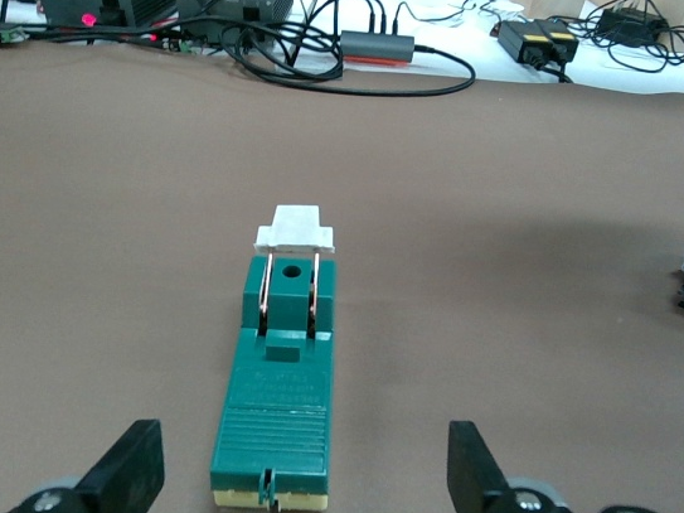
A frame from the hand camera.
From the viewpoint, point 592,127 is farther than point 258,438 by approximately 319 mm.
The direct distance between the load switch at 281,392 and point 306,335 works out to 34 mm.
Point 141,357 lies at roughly 244 mm from the camera.
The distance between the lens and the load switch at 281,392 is 197 mm.
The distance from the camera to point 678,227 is 367 mm.
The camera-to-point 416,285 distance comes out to 298 mm.
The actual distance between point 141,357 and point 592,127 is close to 478 mm.
